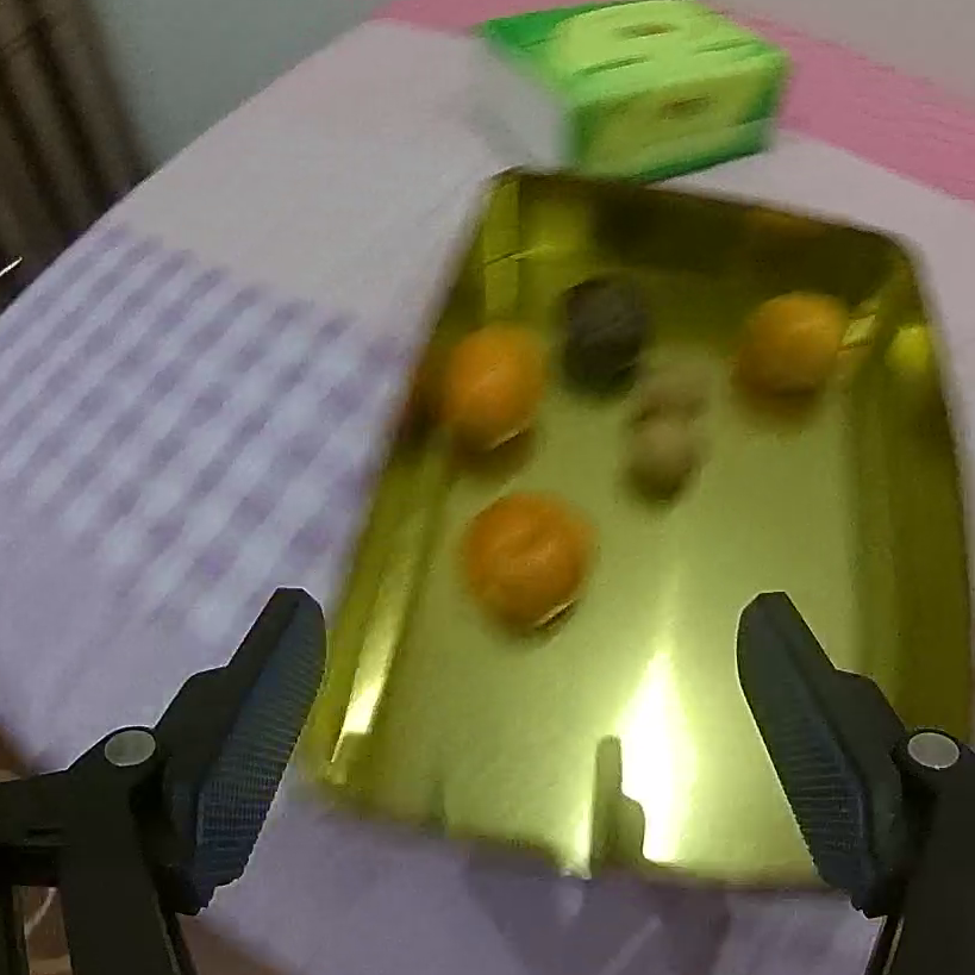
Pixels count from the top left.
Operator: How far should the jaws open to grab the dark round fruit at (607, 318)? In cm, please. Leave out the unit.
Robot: 3.1
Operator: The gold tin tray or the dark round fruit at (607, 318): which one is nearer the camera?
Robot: gold tin tray
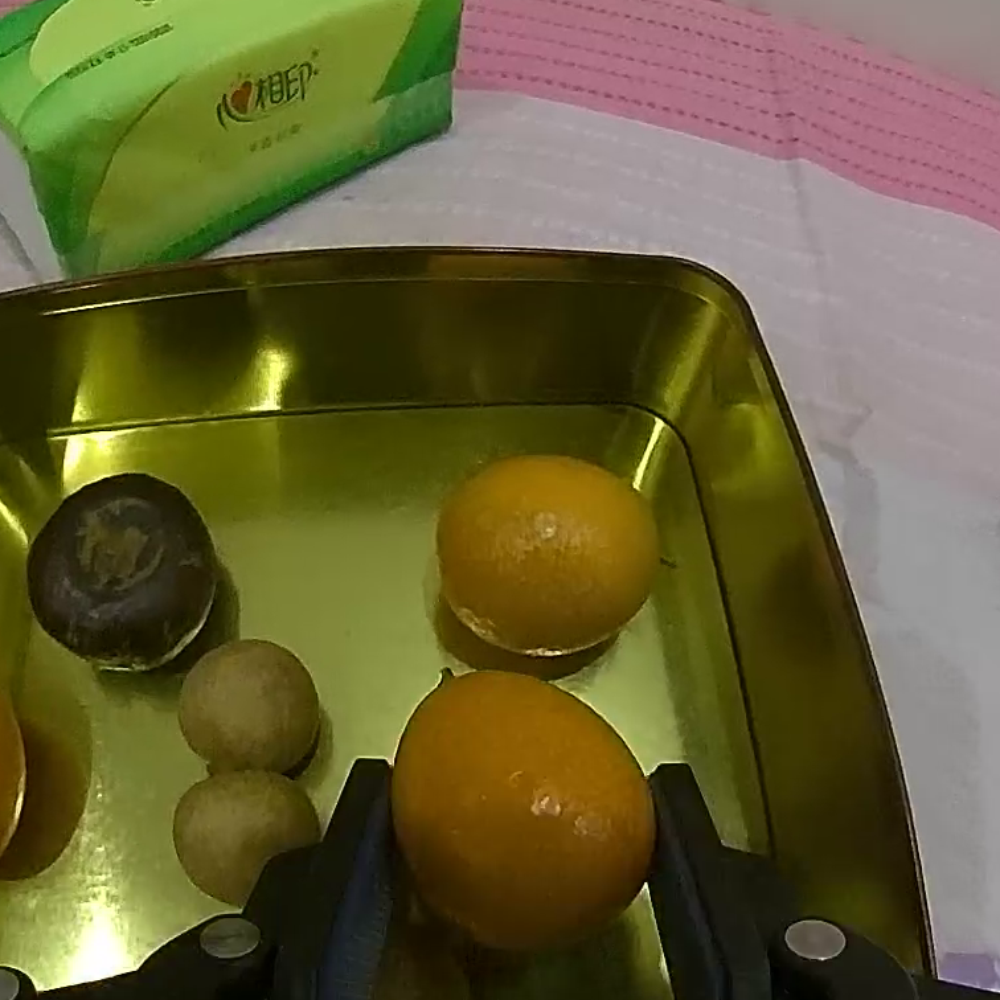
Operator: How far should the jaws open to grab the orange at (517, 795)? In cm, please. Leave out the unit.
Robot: 3.3
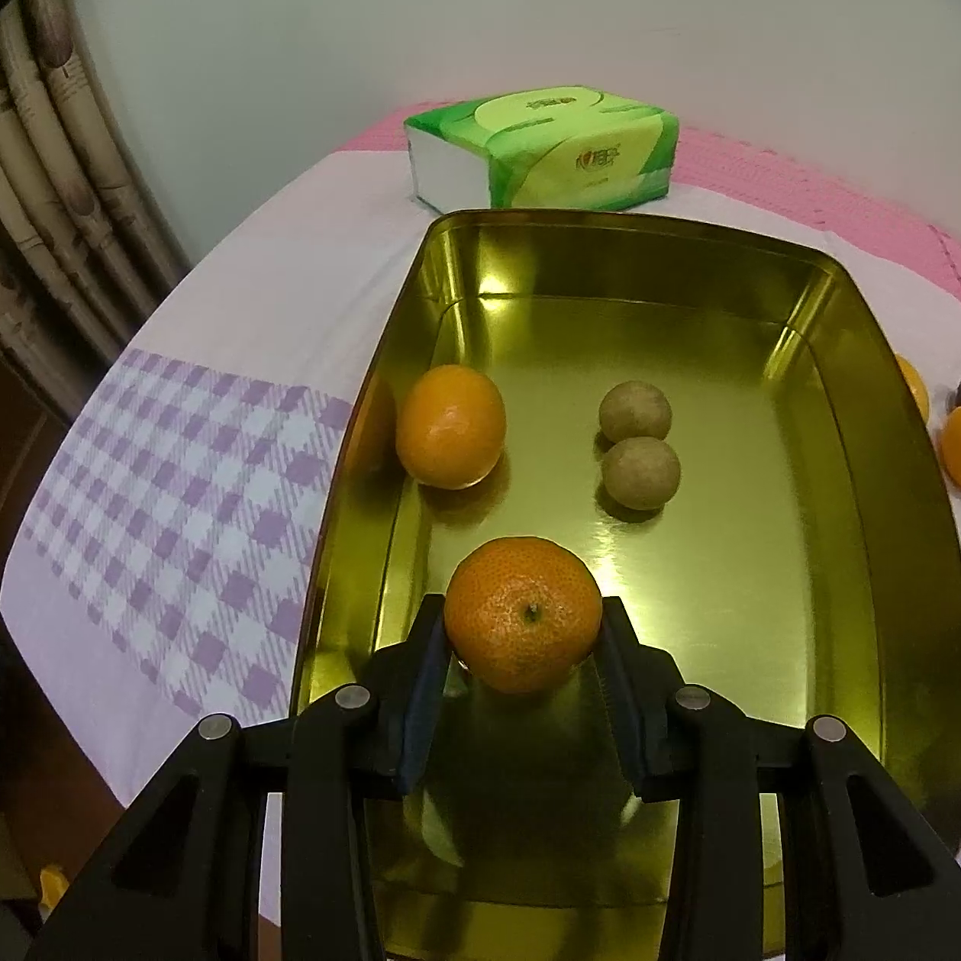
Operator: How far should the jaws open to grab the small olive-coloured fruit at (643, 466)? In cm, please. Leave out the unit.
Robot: 2.5
